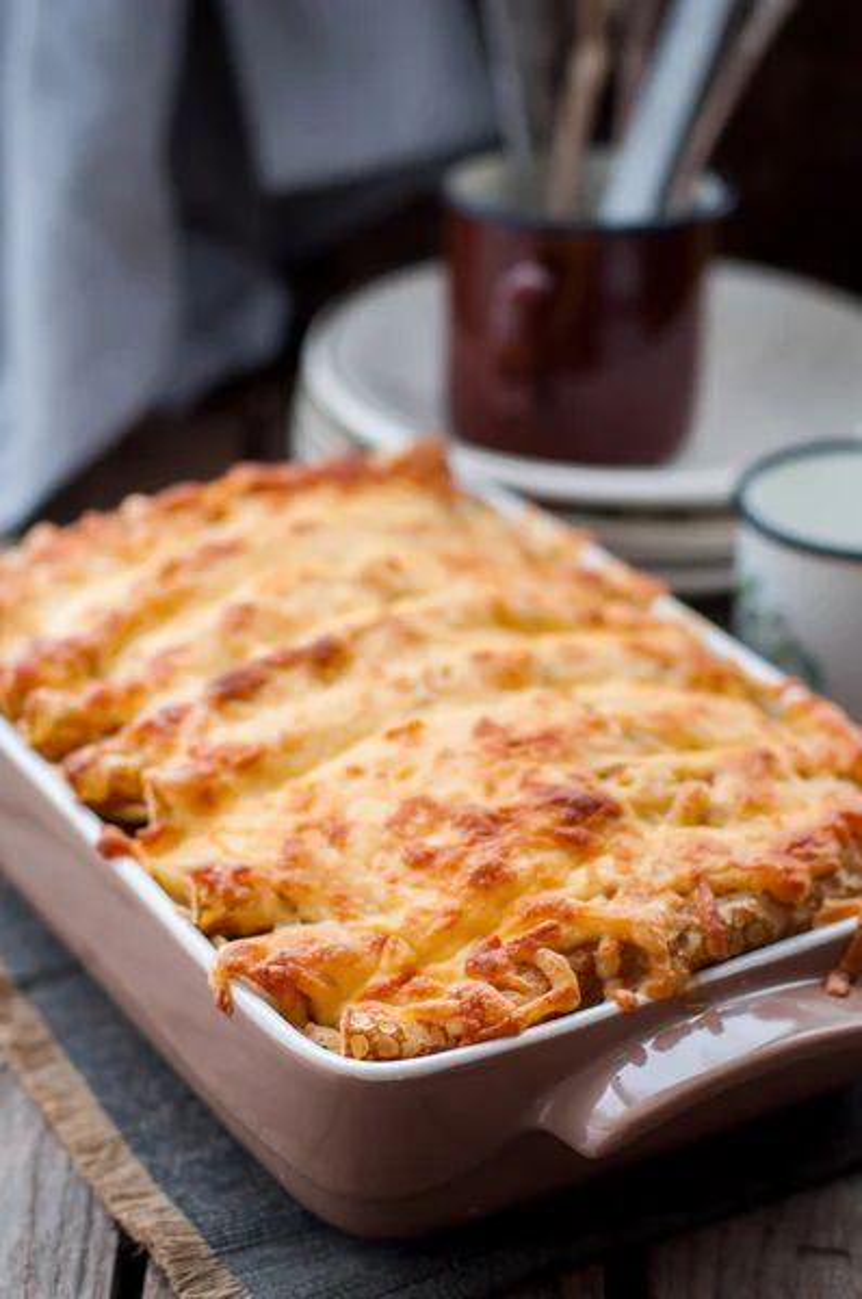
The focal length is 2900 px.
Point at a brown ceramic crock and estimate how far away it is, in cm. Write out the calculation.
Location: (572, 321)
Opposite edges: (479, 156), (650, 462)
Apparent size = sqrt((650 - 479)^2 + (462 - 156)^2) = 351 px
Physical size ≈ 10.5 cm
Distance = focal length * physical size / apparent size = 2900 * 10.5 / 351 = 86.8 cm
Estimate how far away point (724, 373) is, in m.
0.964
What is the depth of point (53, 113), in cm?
89.1
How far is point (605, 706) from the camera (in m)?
0.663
